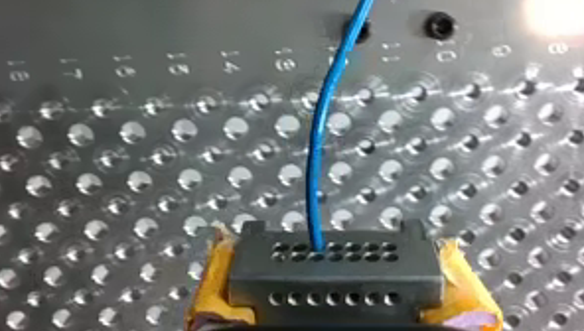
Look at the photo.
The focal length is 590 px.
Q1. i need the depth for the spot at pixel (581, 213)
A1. The spot at pixel (581, 213) has a depth from the camera of 233 millimeters.

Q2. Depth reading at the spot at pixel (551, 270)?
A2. The scene depth at the spot at pixel (551, 270) is 241 millimeters.

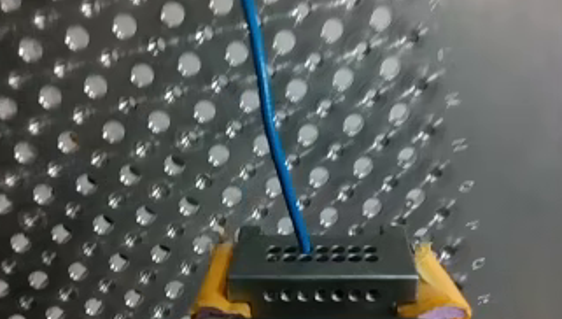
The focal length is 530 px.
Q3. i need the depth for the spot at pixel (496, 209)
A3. The spot at pixel (496, 209) has a depth from the camera of 232 millimeters.

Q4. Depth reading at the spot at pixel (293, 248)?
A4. The scene depth at the spot at pixel (293, 248) is 131 millimeters.

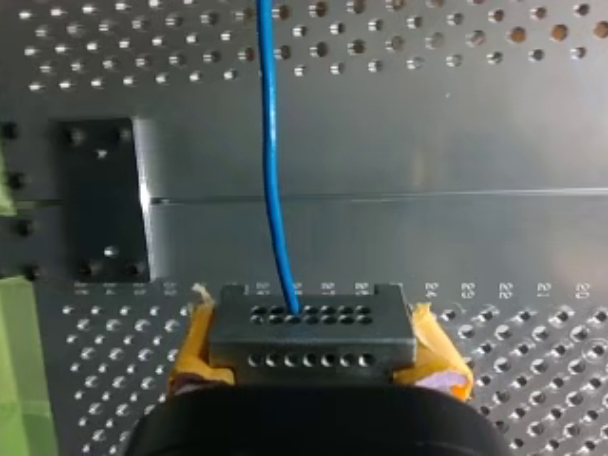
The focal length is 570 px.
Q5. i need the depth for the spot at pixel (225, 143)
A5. The spot at pixel (225, 143) has a depth from the camera of 330 millimeters.

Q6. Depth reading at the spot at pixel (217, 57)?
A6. The scene depth at the spot at pixel (217, 57) is 321 millimeters.

